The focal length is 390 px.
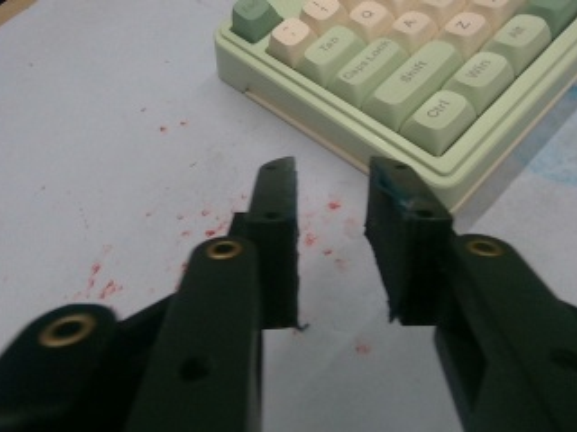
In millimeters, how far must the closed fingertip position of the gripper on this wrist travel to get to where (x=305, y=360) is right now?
61

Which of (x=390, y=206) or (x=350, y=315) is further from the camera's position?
(x=350, y=315)

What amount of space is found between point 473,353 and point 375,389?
0.061 m

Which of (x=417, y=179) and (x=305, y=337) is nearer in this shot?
(x=417, y=179)

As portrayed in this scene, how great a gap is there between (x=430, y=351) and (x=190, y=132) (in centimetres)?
15.5

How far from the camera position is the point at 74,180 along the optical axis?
8.41 inches

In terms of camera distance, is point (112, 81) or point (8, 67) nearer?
point (112, 81)

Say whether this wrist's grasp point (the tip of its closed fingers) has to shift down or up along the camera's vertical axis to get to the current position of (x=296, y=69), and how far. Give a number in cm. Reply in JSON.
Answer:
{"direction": "up", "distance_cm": 5.9}

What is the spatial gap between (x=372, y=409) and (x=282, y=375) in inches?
1.26

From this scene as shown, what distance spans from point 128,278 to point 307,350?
8.6cm

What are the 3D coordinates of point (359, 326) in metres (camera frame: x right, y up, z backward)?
(0.025, -0.039, -0.135)

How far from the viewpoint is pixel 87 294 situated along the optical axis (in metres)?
0.174

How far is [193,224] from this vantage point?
0.177 metres

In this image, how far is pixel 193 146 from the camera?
20.2 centimetres

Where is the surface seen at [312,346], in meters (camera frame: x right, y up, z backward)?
(0.009, -0.046, -0.136)

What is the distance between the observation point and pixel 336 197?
0.536 feet

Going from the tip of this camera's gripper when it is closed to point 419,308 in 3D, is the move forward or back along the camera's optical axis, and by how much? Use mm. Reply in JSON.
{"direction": "back", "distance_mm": 21}

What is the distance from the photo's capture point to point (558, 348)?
0.171 ft

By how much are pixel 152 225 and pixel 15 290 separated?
7.0 cm

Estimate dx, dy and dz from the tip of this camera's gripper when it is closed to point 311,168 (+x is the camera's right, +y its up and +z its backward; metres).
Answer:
(-0.001, 0.017, -0.067)

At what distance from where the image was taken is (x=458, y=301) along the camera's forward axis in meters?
0.073

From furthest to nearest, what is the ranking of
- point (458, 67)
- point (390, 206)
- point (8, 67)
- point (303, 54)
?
1. point (8, 67)
2. point (303, 54)
3. point (458, 67)
4. point (390, 206)

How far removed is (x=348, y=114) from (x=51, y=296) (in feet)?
0.497

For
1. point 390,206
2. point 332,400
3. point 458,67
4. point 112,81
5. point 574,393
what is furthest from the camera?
point 112,81

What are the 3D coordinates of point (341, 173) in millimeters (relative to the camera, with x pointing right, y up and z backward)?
(23, 18, -168)

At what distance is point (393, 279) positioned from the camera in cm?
9.0

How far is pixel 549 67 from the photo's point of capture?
139mm
